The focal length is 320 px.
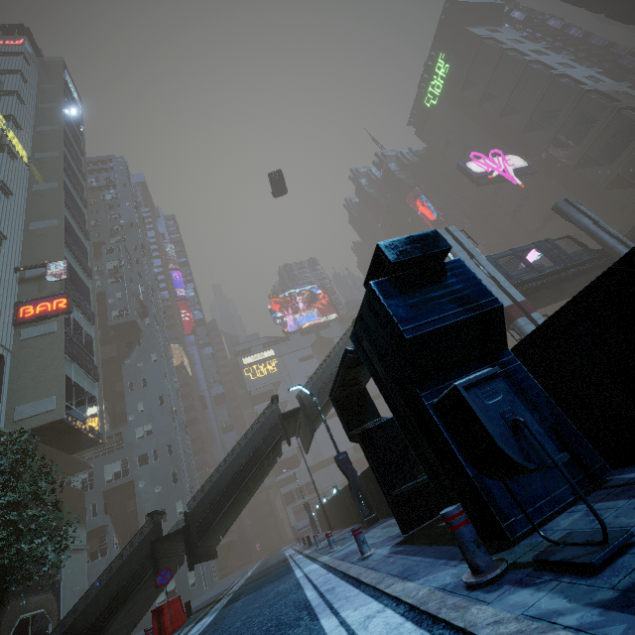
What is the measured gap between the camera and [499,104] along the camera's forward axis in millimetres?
60500

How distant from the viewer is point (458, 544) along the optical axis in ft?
10.1

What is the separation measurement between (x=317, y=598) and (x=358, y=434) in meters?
3.36

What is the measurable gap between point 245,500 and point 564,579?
18.9m

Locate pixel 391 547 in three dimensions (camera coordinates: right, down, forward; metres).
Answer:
(1.56, 4.86, 6.72)

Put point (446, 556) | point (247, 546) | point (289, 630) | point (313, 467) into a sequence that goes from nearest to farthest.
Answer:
point (446, 556) → point (289, 630) → point (247, 546) → point (313, 467)

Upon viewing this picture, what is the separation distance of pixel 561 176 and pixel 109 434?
76893 mm

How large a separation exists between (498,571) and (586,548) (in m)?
0.80

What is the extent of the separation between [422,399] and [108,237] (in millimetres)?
61086

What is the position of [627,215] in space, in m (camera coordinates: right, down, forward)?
(46.54, -15.26, 47.66)

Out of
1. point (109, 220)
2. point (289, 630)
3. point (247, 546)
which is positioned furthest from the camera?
point (247, 546)

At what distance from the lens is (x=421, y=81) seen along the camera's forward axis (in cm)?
7550

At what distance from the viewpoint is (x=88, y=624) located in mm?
12008

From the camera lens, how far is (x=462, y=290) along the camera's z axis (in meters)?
4.78

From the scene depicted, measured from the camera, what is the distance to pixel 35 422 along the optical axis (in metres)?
19.0

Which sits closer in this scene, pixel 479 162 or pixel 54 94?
pixel 54 94

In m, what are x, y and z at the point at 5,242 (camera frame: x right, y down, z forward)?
(-24.37, -5.85, 24.80)

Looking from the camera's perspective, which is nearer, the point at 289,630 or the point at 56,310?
the point at 289,630

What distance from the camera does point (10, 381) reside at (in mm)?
20250

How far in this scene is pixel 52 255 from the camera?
26.4 m

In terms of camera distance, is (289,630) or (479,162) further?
(479,162)

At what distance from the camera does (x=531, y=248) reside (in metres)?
27.0

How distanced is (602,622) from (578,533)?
119 cm
